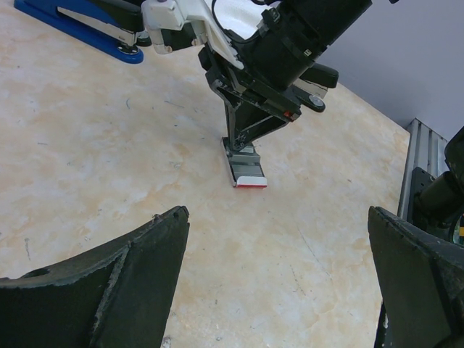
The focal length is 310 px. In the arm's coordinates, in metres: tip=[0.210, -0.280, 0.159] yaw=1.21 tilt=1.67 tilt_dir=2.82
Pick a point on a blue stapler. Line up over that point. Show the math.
Blue stapler: at (104, 22)
Spot straight below the gripper: (202, 324)
Gap right in the image ≈ -0.189 m
Gap up in the image ≈ 0.307 m
Image right, in the arm's axes = (cos(yaw), sin(yaw)) = (cos(1.21), sin(1.21)) = (0.353, 0.936)
Image up, in the arm's axes = (-sin(yaw), cos(yaw)) = (-0.936, 0.353)
Move = gap right * image right + gap up * image up = -0.189 * (0.353, 0.936) + 0.307 * (-0.936, 0.353) = (-0.354, -0.069) m
Target = tip + move = (0.210, -0.280) + (-0.354, -0.069) = (-0.144, -0.349) m
Length of the move = sqrt((-0.354)^2 + (-0.069)^2) = 0.361 m
Lined up to begin with (within 0.02 m)? 0.361 >= 0.02, so no
